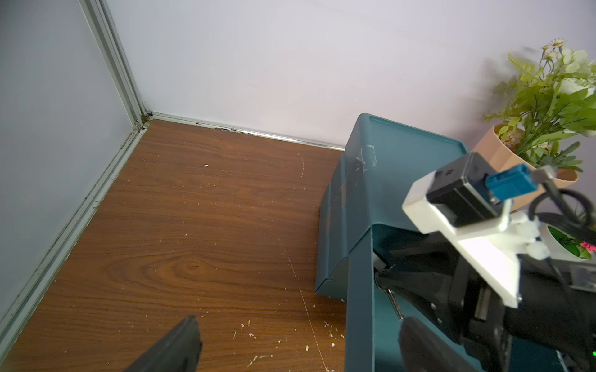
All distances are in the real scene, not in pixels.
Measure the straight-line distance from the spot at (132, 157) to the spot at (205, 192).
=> Just about 188 mm.
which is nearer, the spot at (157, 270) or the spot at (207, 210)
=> The spot at (157, 270), it seems.
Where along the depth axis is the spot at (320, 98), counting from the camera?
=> 557 mm from the camera.
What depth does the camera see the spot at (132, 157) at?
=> It's roughly 465 mm from the lens.
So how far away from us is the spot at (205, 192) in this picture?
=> Roughly 449 mm from the viewpoint.
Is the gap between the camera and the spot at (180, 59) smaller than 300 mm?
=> No.
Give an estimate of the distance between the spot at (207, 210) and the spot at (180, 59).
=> Approximately 344 mm.
